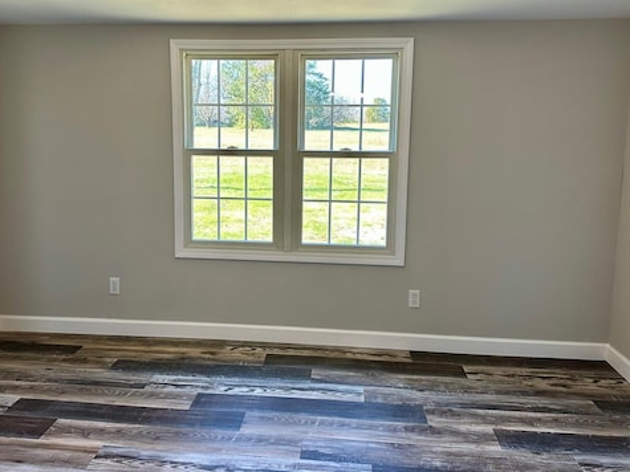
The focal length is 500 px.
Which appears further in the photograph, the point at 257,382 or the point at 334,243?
the point at 334,243

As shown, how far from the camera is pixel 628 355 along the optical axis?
10.8 ft

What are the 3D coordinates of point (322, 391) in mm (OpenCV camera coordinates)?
(40, 911, 2982)

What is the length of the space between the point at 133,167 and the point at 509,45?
2.67 meters

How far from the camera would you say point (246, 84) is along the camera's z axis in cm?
342

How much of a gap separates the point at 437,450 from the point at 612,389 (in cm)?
138

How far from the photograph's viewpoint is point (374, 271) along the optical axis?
3567mm

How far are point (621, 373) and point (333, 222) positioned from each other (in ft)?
6.73

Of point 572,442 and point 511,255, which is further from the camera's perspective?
point 511,255

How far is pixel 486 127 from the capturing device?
10.9 ft

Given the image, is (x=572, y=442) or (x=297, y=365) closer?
(x=572, y=442)

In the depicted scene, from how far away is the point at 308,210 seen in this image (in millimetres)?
3567

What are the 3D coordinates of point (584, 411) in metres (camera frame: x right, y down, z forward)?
(1.47, 0.96, 2.90)

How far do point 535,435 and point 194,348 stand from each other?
216 centimetres

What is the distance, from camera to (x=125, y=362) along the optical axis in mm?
3253

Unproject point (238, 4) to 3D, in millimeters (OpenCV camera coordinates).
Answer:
(-448, -1346, 2785)

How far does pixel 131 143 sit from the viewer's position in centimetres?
342

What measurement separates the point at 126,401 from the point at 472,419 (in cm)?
189

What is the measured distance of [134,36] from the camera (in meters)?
3.28

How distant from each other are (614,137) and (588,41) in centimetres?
63

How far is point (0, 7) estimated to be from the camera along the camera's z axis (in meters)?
2.81
